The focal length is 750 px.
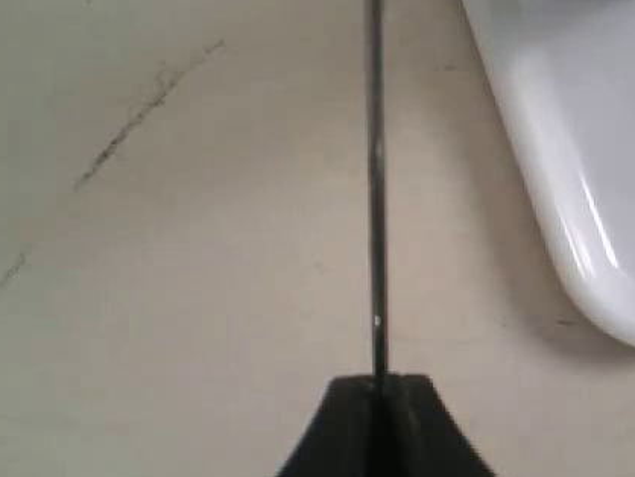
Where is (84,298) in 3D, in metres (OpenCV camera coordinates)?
(-0.071, 0.018, 0.234)

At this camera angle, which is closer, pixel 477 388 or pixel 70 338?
pixel 477 388

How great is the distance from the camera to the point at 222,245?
22.9 cm

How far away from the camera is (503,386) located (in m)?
0.208

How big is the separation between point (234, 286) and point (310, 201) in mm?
34

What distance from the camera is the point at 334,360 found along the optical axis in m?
0.218

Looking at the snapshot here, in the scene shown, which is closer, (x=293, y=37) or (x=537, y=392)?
(x=537, y=392)

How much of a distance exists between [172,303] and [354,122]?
0.078 meters

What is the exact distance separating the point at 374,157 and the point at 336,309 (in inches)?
1.84

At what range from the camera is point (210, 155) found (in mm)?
234

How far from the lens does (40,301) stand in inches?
9.32

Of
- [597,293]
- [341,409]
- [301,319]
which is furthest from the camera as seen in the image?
[301,319]

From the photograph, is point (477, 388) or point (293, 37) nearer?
point (477, 388)

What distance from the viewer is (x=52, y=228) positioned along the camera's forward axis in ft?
0.786

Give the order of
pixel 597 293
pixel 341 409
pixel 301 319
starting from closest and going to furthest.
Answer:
pixel 341 409 → pixel 597 293 → pixel 301 319

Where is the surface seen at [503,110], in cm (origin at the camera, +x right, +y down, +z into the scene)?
(5.4, -3.7, 21.3)

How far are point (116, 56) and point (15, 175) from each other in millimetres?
49

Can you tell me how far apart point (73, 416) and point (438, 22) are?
16.2 cm

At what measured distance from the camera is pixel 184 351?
8.91 inches

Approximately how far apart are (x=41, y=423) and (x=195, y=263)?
6.5cm

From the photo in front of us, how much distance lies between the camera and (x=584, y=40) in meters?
0.217

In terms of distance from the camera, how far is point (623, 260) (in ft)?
0.676

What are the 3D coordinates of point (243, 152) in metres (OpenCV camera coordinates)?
(-0.023, -0.026, 0.232)
